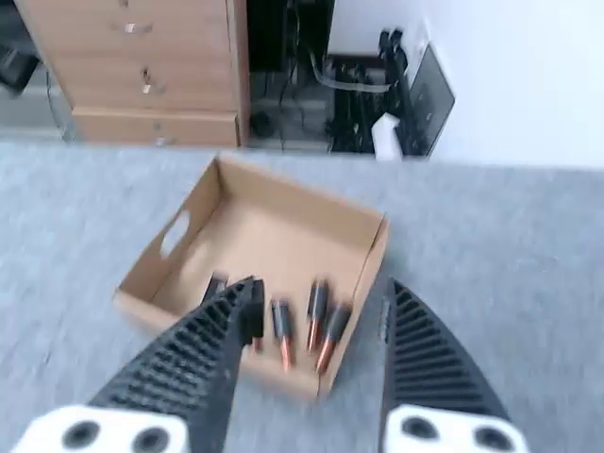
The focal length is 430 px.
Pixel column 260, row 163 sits 0.53m from the camera.
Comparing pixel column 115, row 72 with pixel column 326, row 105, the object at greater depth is pixel column 326, row 105.
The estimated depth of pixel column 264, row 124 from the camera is 1.63m.
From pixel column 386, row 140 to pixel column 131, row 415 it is 1.27m.
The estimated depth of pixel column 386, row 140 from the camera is 1.28m.
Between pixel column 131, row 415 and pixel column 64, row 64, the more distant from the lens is pixel column 64, row 64.
